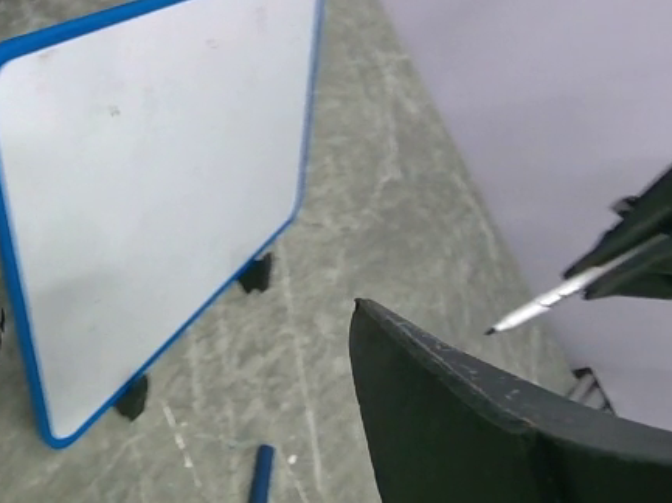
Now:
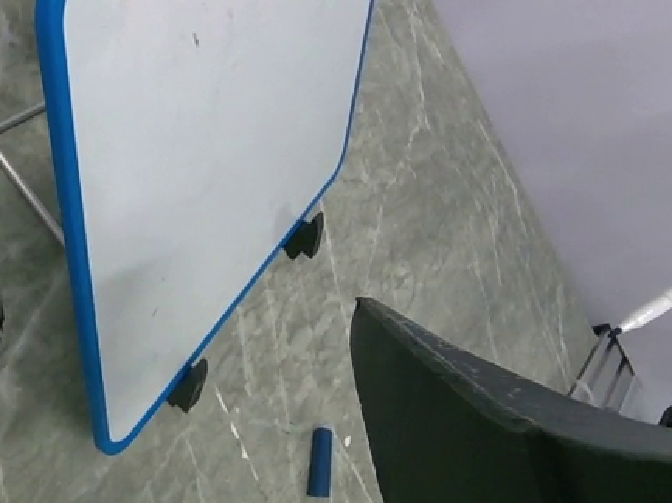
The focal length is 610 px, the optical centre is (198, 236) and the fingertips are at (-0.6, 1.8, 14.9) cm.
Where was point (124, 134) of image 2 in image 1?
[50, 185]
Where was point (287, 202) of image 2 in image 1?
[239, 242]
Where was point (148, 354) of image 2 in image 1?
[90, 364]
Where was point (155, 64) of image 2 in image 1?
[76, 131]
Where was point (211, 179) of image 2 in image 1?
[144, 220]
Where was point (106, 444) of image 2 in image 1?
[50, 439]
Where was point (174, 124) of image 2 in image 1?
[99, 177]
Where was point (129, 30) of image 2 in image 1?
[49, 107]
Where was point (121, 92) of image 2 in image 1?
[45, 153]
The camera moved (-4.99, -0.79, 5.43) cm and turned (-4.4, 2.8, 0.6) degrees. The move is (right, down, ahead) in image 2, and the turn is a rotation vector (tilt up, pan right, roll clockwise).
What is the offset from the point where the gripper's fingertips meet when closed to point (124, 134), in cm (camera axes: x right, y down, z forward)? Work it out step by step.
Same point in image 1: (50, 185)
Lens distortion: small
Corrected for the turn = (50, 185) rotated by (4.4, -2.8, -0.6) degrees = (16, 138)
Parallax in x = 16 - 124 = -108 px
Pixels from centre = 16 - 198 = -182 px
Depth = (focal length * move right - pixels from centre * move ahead) / parallax = (610 * (-4.99) - (-182) * 5.43) / (-108) = (-3043.9 - (-988.26)) / (-108) = -2055.64 / (-108) = 19.0 cm
Right of the camera = (x - centre x) * depth / focal length = (124 - 198) * 19.0 / 610 = -2.3 cm
Down from the camera = (y - centre y) * depth / focal length = (134 - 236) * 19.0 / 610 = -3.2 cm
Offset = (right, down, depth) - fingertips = (-2.3, -3.2, 19.0) - (-0.6, 1.8, 14.9) = (-1.7, -5.0, 4.1) cm
Between the fingers? no
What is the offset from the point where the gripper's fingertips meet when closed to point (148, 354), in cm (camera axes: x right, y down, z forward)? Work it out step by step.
Same point in image 1: (90, 364)
Lens distortion: small
Corrected for the turn = (90, 364) rotated by (4.4, -2.8, -0.6) degrees = (62, 318)
Parallax in x = 62 - 148 = -86 px
Pixels from centre = 62 - 198 = -136 px
Depth = (focal length * move right - pixels from centre * move ahead) / parallax = (610 * (-4.99) - (-136) * 5.43) / (-86) = (-3043.9 - (-738.48)) / (-86) = -2305.42 / (-86) = 26.8 cm
Right of the camera = (x - centre x) * depth / focal length = (148 - 198) * 26.8 / 610 = -2.2 cm
Down from the camera = (y - centre y) * depth / focal length = (354 - 236) * 26.8 / 610 = 5.2 cm
Offset = (right, down, depth) - fingertips = (-2.2, 5.2, 26.8) - (-0.6, 1.8, 14.9) = (-1.6, 3.4, 11.9) cm
Between the fingers? no
